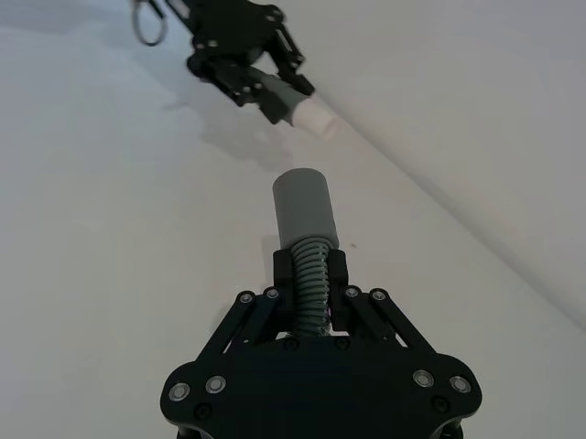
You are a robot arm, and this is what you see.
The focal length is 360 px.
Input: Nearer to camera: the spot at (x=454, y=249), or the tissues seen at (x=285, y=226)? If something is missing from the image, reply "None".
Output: None
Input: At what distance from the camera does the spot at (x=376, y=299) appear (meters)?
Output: 0.145 m.
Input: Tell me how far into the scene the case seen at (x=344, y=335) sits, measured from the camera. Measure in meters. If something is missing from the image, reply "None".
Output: None
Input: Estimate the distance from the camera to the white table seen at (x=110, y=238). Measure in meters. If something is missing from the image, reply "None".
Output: 0.251 m.
